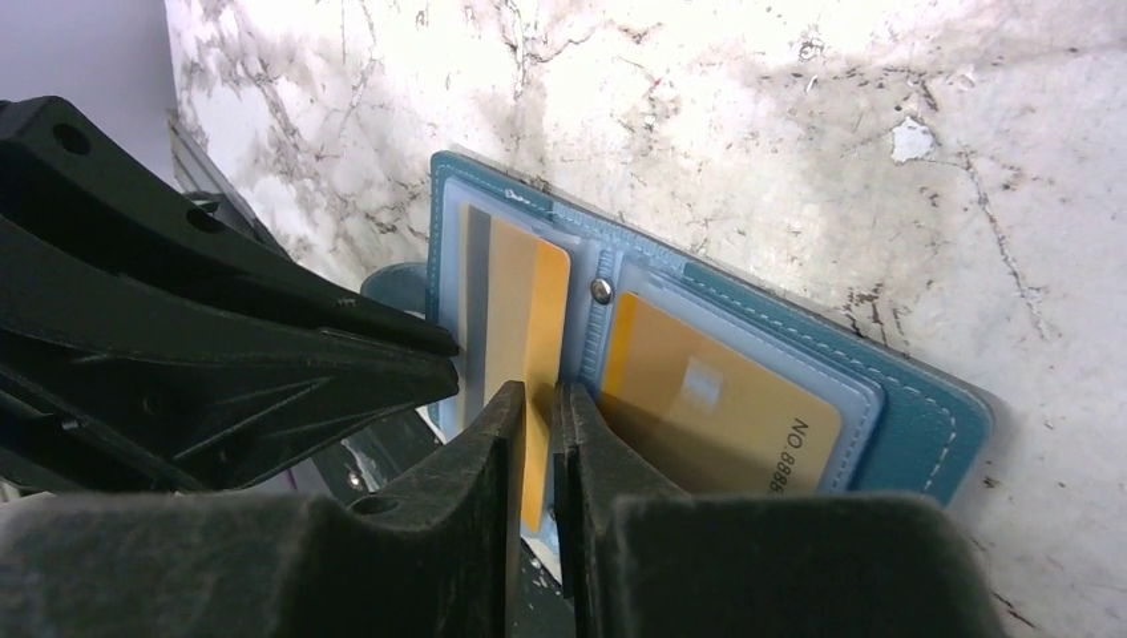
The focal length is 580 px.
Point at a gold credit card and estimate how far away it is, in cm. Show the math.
Pixel: (726, 425)
Opposite edges: (608, 362), (818, 479)
Size in pixels = sqrt((818 - 608)^2 + (479 - 362)^2) = 240 px
True size: about 5.1 cm
Distance = focal length * true size / size in pixels = 580 * 5.1 / 240 = 12.3 cm
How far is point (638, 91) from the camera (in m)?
0.123
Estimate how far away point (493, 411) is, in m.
0.118
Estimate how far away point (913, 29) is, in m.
0.083
